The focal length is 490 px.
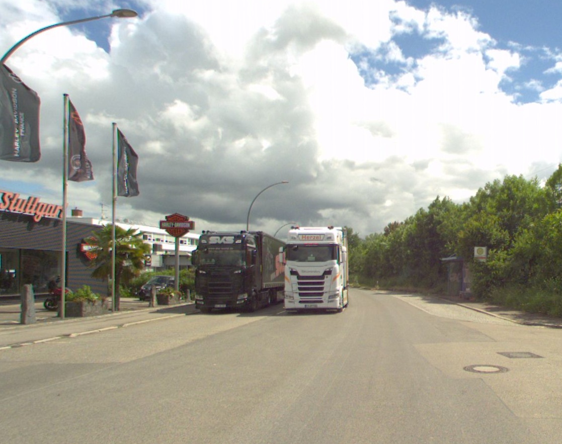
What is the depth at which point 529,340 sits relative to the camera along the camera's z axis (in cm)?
1111

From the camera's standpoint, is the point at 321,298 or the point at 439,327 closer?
the point at 439,327

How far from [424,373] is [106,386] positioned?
4645 millimetres

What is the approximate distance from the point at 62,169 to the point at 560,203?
21.6m

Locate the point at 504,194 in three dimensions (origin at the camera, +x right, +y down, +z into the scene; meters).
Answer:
(14.89, -1.98, 30.36)

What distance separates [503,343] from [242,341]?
21.1 ft

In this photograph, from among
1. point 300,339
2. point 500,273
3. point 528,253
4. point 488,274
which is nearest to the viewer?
point 300,339

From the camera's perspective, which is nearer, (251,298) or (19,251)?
(251,298)

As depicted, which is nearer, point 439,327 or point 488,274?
point 439,327

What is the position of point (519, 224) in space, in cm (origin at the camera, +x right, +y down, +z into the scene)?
(1520, -5, 2867)

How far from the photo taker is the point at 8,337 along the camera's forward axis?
582 inches

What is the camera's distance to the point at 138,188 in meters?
25.2

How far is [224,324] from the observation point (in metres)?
18.2

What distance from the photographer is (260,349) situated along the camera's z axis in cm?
1101

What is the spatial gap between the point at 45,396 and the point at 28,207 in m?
22.8

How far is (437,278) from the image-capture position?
1743 inches

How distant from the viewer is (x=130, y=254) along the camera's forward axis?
989 inches

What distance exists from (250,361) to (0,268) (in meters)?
30.6

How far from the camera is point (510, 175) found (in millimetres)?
31642

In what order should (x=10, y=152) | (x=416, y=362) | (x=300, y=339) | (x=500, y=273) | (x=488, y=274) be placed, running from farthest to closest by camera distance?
1. (x=488, y=274)
2. (x=500, y=273)
3. (x=10, y=152)
4. (x=300, y=339)
5. (x=416, y=362)

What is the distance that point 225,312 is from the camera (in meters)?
25.2

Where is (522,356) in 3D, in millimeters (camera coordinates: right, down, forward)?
(4767, 2627, 8705)

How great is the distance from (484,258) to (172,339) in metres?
21.0
